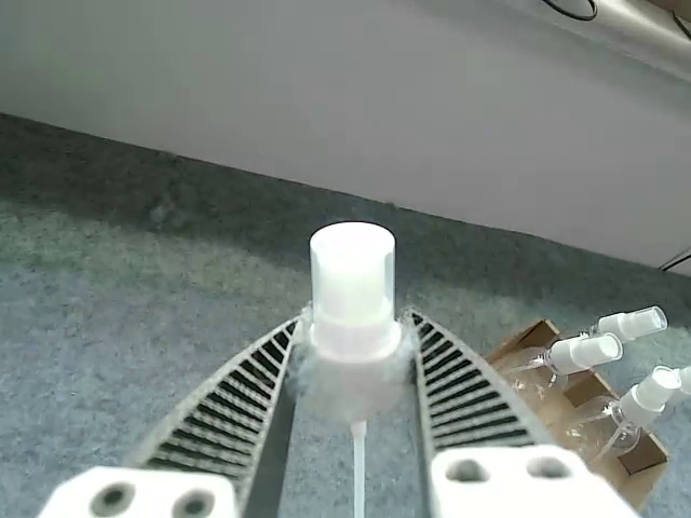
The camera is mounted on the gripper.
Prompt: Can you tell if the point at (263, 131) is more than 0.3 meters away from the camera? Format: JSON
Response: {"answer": true}

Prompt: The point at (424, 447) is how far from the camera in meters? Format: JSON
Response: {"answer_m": 0.085}

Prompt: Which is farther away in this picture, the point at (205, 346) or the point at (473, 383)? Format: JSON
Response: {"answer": "point at (205, 346)"}

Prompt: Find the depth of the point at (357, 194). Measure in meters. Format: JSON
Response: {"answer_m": 0.543}

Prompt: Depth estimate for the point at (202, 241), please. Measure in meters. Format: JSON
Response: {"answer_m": 0.443}

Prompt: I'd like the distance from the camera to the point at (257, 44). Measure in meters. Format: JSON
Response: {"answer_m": 0.411}

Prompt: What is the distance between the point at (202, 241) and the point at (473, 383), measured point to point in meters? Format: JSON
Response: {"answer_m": 0.382}

